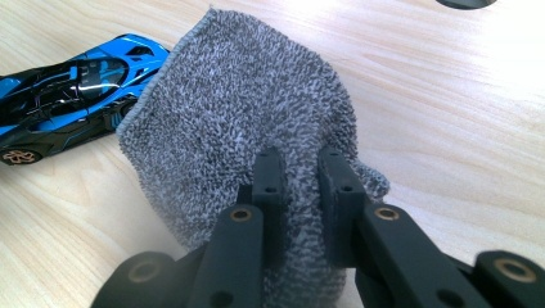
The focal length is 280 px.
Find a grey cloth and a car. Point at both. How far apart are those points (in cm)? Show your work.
Grey cloth: pixel (244, 94), depth ≈ 10.9 cm
Car: pixel (68, 99), depth ≈ 18.3 cm
Offset across the image ≈ 12.4 cm
Depth offset = 18.3 - 10.9 = 7.4 cm
Straight-line distance = √(offset across the image² + depth offset²) = √(12.4² + 7.4²) = 14.4 cm
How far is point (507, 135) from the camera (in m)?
0.158
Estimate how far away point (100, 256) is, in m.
0.165
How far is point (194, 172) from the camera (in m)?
0.101
